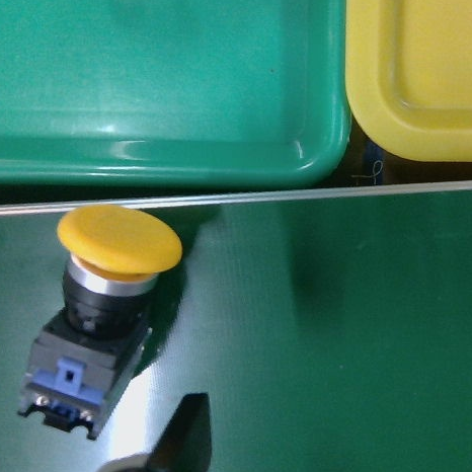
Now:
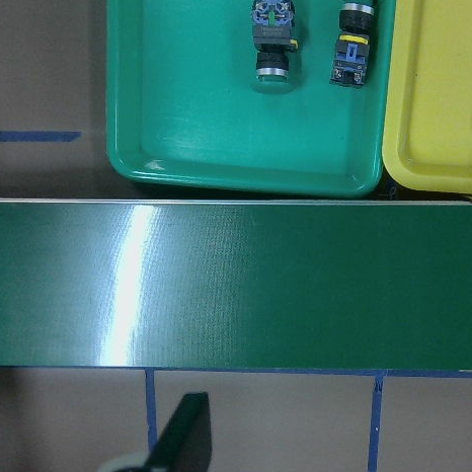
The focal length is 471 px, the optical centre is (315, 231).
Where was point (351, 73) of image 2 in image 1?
out of view
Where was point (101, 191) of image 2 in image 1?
out of view
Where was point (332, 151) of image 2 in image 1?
[255, 97]
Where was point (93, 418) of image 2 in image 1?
out of view
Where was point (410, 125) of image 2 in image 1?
[403, 34]
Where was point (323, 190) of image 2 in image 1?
[236, 174]
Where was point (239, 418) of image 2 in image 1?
out of view
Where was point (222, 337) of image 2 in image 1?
out of view
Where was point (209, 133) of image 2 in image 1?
[17, 77]
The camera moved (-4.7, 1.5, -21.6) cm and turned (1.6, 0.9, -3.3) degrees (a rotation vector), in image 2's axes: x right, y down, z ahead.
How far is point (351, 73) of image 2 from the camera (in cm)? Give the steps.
In image 1: out of view, so can't triangulate
Estimated depth ≈ 40.7 cm
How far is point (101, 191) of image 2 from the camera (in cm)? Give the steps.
In image 1: out of view, so can't triangulate
Estimated depth ≈ 46.3 cm
